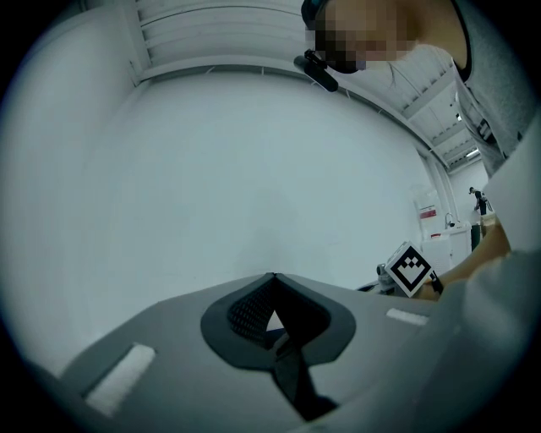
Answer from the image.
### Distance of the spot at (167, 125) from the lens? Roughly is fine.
~59cm

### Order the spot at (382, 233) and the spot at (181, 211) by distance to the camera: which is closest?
the spot at (181, 211)

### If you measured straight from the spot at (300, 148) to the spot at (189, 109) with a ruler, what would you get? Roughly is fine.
~83cm

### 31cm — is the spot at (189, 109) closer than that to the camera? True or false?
false

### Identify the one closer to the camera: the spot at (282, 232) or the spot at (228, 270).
the spot at (228, 270)

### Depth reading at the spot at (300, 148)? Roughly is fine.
~72cm

